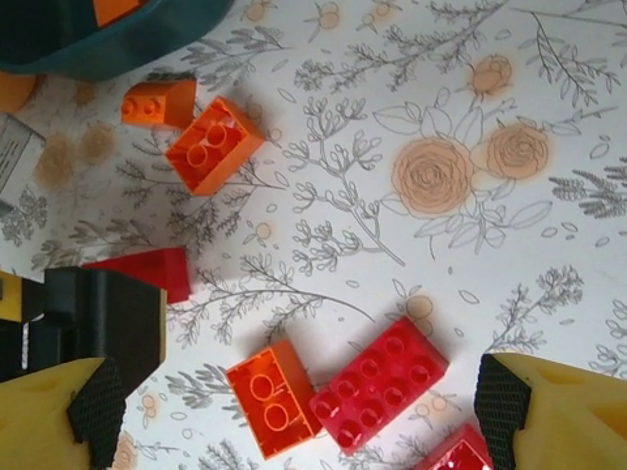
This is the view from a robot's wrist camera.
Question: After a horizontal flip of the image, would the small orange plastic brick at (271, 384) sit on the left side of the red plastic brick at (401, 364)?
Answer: No.

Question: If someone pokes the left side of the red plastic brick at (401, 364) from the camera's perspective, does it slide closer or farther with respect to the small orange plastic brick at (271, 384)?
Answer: Farther.

